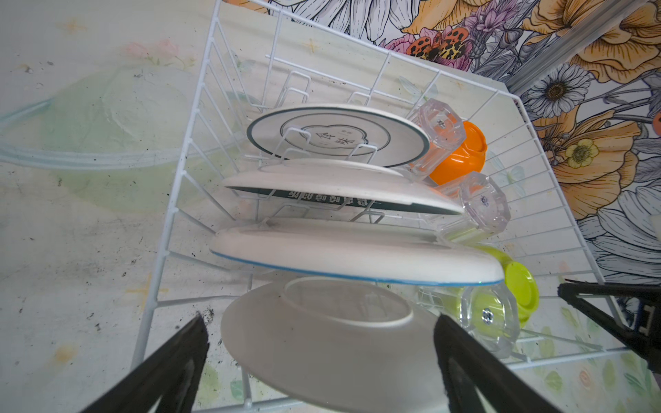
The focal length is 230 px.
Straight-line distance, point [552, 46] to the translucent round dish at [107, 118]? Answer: 931mm.
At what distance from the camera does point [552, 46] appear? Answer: 586mm.
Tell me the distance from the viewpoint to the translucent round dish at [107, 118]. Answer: 262mm.
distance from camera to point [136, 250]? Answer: 226mm.
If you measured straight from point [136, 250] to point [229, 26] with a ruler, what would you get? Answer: 346mm.
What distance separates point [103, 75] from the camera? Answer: 278mm.
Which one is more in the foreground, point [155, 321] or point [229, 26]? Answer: Point [155, 321].
